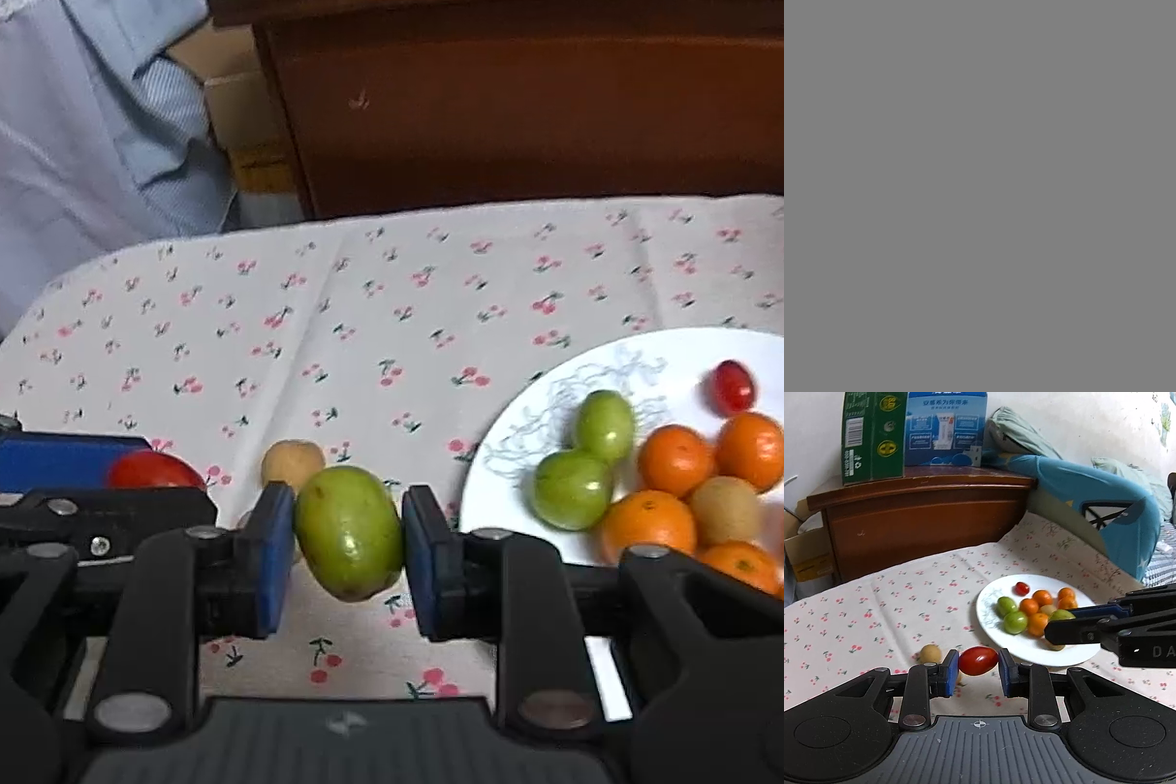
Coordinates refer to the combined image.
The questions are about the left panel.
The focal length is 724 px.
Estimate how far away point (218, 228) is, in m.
0.761
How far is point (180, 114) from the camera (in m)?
0.684
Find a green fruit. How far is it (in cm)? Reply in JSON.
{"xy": [350, 545], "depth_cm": 12.6}
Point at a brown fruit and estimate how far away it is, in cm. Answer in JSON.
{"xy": [725, 511], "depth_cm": 22.1}
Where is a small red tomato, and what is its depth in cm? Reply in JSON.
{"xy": [735, 385], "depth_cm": 27.4}
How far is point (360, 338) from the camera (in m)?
0.384
